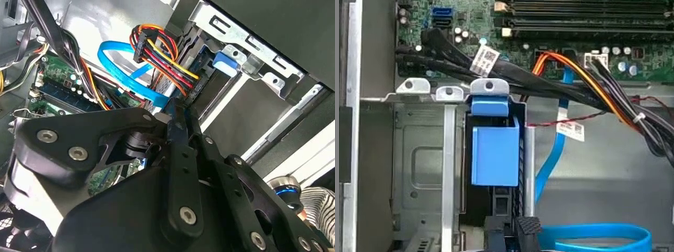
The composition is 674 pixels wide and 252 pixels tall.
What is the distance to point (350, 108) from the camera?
0.497 feet

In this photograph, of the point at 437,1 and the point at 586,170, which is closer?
the point at 437,1

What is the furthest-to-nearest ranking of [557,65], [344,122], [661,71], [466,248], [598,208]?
[598,208] → [661,71] → [557,65] → [466,248] → [344,122]

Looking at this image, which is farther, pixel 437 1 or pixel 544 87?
pixel 437 1

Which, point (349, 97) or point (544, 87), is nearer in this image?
point (349, 97)

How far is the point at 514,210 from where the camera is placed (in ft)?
0.583

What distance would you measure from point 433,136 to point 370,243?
0.104 meters

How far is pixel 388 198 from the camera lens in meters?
0.299

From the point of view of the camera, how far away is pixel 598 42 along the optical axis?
30.1 cm

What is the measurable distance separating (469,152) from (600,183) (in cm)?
19.6

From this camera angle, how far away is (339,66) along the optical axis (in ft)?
0.482

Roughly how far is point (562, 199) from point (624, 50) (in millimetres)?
137

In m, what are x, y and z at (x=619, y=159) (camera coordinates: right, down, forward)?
(0.098, 0.029, 0.333)

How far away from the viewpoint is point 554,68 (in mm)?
285

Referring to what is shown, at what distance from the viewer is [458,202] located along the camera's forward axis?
0.566 ft

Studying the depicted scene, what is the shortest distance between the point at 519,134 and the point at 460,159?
30mm

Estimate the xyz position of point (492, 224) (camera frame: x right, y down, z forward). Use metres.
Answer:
(-0.006, 0.040, 0.156)

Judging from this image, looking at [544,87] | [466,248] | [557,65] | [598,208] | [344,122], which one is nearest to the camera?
[344,122]

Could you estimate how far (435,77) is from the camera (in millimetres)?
304

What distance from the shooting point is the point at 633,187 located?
13.16 inches

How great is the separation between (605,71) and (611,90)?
0.64 inches

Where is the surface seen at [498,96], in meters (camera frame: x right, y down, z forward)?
(-0.004, -0.014, 0.166)

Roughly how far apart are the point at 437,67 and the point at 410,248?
0.145 metres
